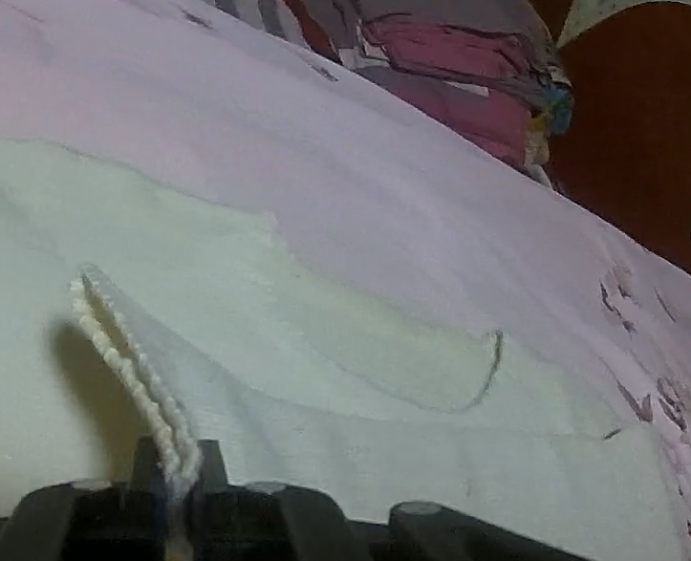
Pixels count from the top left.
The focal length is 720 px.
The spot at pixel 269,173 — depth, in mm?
340 mm.
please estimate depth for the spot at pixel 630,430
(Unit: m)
I'd estimate 0.433 m.
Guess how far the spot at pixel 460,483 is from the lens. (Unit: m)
About 0.275 m.
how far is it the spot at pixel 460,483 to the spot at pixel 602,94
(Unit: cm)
Just about 151.7 cm.
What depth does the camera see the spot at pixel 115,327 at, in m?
The camera is 0.160 m from the spot at pixel 115,327.
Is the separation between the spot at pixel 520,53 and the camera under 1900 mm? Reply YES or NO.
YES.
